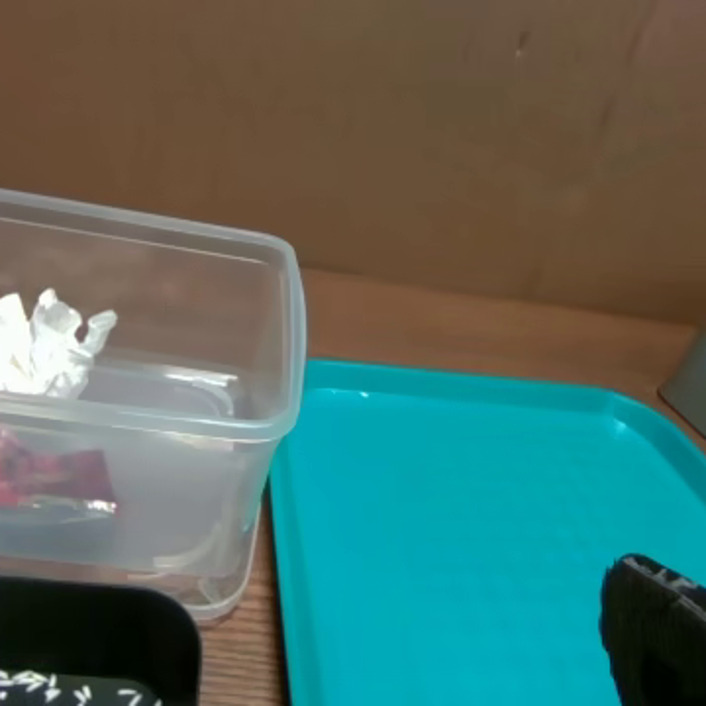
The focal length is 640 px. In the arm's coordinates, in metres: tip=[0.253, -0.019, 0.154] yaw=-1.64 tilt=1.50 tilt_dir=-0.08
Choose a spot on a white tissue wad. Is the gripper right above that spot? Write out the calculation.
White tissue wad: at (14, 353)
Going straight down, the gripper lands: below the image
Gap right in the image ≈ -0.128 m
Gap up in the image ≈ 0.216 m
Image right, in the arm's axes = (cos(yaw), sin(yaw)) = (cos(-1.64), sin(-1.64)) = (-0.069, -0.998)
Image up, in the arm's axes = (-sin(yaw), cos(yaw)) = (0.998, -0.069)
Move = gap right · image right + gap up · image up = -0.128 · (-0.069, -0.998) + 0.216 · (0.998, -0.069) = (0.224, 0.113) m
New position = tip + move = (0.253, -0.019) + (0.224, 0.113) = (0.477, 0.094) m
Length of the move = √(0.224² + 0.113²) = 0.251 m
Lined up (within 0.02 m)? 0.251 ≥ 0.02, so no
